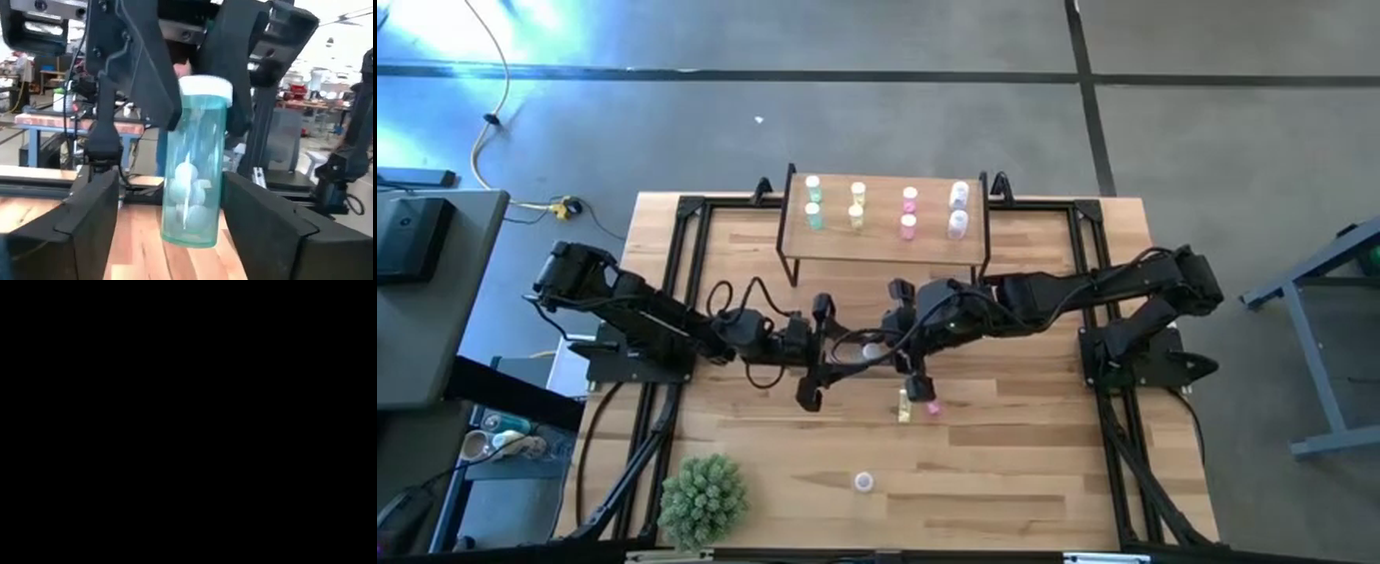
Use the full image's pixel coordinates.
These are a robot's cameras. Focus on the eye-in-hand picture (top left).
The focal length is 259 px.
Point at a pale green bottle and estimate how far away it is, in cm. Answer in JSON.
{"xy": [193, 172], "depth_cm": 9.9}
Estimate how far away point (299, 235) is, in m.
0.060
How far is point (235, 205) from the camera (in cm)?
9.1
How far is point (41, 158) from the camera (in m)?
1.733
